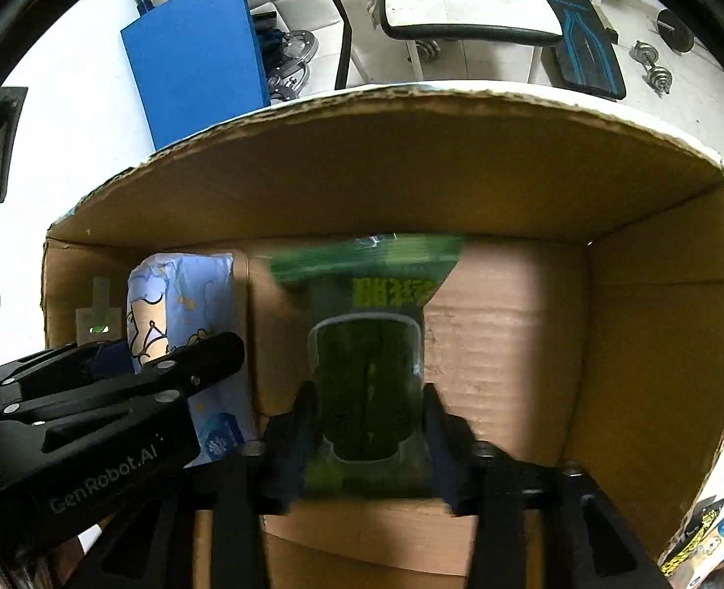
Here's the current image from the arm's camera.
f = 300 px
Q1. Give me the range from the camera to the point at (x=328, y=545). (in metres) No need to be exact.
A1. 0.17 m or so.

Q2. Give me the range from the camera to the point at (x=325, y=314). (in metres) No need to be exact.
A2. 0.11 m or so.

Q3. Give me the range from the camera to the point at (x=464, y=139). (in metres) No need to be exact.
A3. 0.06 m or so.

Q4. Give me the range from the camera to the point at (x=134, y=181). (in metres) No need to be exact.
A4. 0.08 m or so.

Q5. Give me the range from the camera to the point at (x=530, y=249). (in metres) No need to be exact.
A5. 0.14 m or so.

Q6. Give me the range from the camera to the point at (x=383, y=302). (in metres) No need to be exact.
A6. 0.11 m or so.

